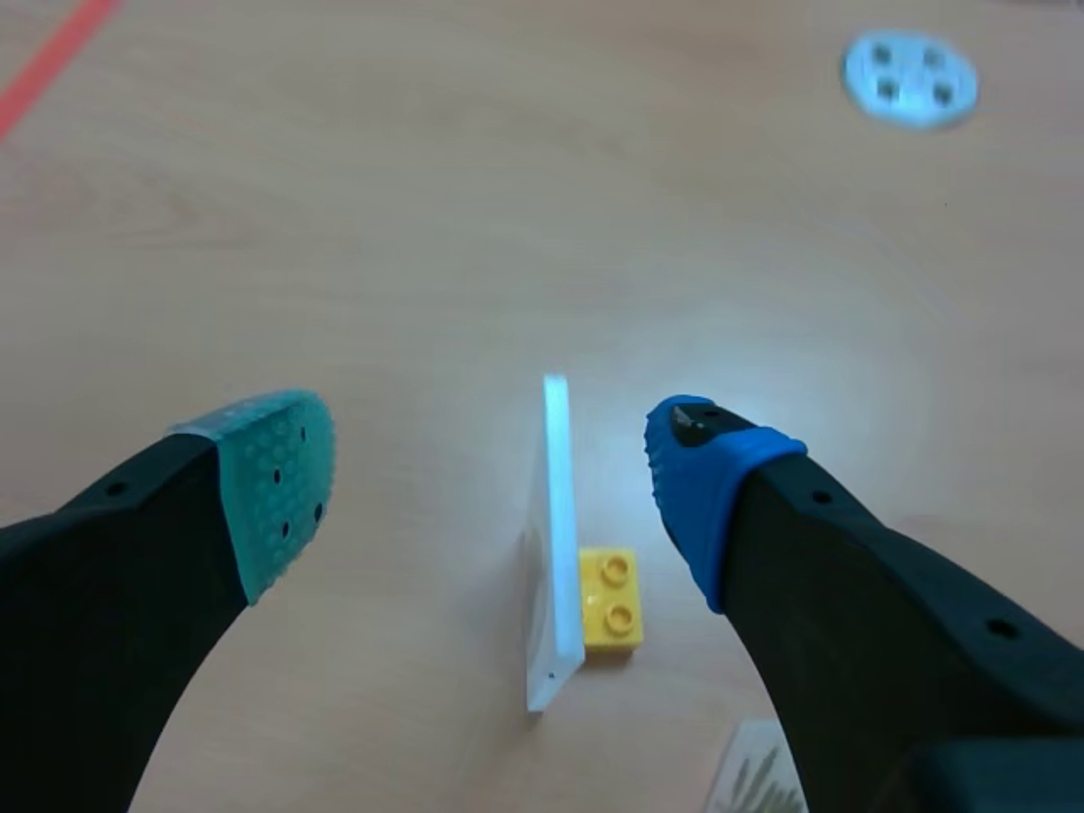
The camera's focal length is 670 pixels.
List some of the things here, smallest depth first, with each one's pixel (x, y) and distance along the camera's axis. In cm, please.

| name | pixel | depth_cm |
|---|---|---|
| yellow toy brick | [610, 600] | 23.1 |
| light blue plastic disc | [915, 80] | 37.3 |

